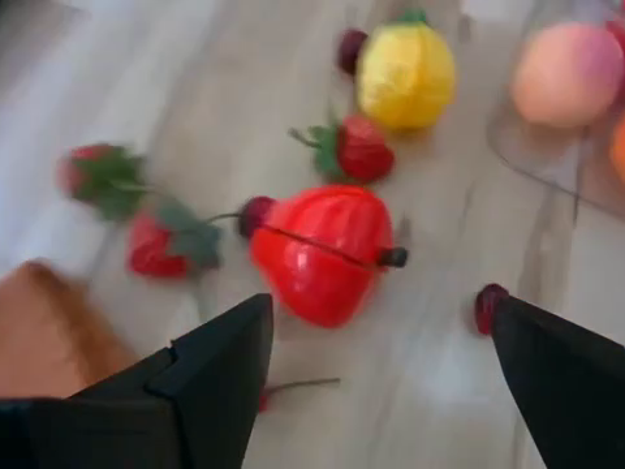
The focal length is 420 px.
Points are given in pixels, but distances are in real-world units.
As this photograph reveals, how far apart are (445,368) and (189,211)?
144 millimetres

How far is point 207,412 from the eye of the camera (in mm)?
68

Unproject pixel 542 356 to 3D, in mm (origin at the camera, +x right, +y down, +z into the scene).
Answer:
(46, 24, 80)

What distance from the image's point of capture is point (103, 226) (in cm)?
22.3

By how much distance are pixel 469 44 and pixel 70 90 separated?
23.7 centimetres

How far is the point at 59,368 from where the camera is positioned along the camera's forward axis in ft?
0.595

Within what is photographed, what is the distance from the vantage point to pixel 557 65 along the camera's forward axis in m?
0.186

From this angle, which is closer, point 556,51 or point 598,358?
point 598,358

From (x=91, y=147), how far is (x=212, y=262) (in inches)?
3.03

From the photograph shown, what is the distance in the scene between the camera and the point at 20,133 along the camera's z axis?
0.810 feet

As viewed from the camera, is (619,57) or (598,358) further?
(619,57)

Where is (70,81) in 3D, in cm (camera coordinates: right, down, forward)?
(-14.1, -8.9, 25.7)

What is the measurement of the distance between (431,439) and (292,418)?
0.200 feet

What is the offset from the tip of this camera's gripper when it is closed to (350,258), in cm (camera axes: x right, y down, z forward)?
(-0.4, -1.1, 5.1)

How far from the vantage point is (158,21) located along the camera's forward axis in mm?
270

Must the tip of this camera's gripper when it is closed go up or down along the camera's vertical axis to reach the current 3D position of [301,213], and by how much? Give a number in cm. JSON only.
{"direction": "up", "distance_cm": 2.9}

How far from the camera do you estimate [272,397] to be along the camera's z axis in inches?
7.40

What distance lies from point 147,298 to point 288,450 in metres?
0.096

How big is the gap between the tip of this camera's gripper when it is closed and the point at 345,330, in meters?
0.091

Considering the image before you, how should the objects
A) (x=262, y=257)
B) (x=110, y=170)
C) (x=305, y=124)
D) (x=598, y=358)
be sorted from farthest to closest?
1. (x=305, y=124)
2. (x=110, y=170)
3. (x=262, y=257)
4. (x=598, y=358)

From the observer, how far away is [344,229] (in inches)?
6.36

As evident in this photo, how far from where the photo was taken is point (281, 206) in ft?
0.593

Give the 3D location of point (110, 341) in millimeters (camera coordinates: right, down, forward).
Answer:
(-92, 49, 198)

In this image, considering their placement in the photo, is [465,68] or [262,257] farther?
[465,68]

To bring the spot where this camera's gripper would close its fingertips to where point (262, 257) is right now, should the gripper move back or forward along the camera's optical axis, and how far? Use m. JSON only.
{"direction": "forward", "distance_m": 0.066}

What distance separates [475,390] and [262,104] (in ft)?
0.609

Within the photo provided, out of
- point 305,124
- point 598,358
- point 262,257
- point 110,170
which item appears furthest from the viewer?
point 305,124
